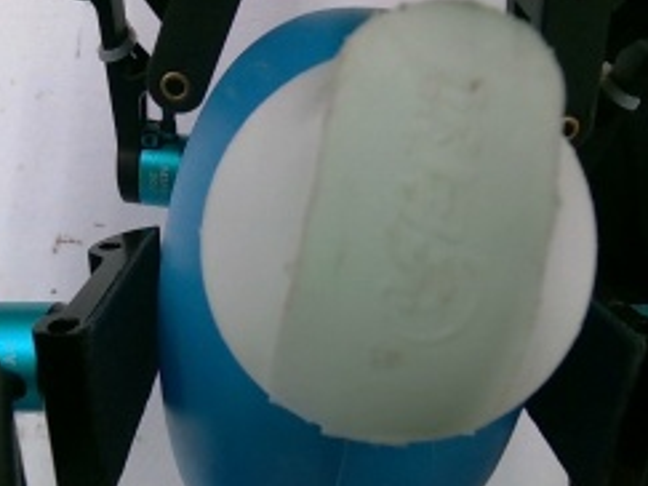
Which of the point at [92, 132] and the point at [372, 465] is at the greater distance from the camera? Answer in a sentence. The point at [92, 132] is the farther one.
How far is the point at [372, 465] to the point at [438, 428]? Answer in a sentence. I'd say 22 mm.
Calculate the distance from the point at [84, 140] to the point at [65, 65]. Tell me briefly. Roughly 38 mm in a straight line.
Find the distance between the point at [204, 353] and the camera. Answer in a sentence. I'd estimate 81 mm.
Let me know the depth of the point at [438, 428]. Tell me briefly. Roughly 62 mm.
